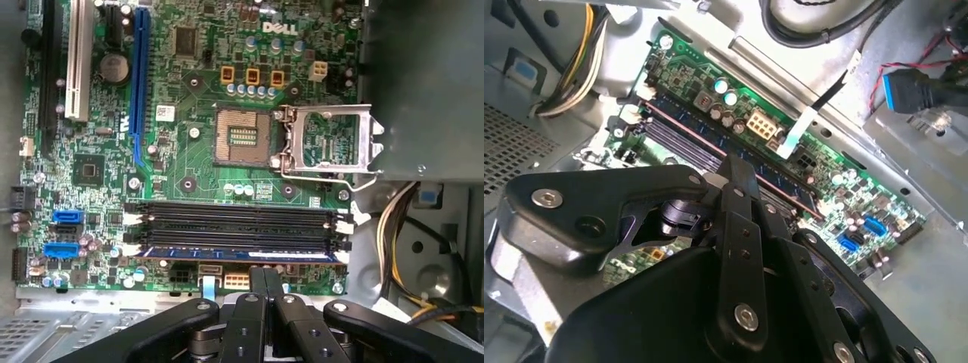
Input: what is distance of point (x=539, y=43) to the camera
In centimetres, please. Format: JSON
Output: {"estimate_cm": 19.9}
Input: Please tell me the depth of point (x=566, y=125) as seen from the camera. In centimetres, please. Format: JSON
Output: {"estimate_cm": 20.9}
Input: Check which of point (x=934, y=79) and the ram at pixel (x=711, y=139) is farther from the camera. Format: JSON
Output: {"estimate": "ram at pixel (x=711, y=139)"}
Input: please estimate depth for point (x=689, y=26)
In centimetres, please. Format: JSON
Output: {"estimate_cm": 18.8}
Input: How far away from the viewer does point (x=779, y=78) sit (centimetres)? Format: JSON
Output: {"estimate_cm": 20.5}
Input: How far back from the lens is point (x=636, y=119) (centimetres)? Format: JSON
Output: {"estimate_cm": 19.7}
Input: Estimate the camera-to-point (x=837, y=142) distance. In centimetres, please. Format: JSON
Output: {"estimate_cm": 22.0}
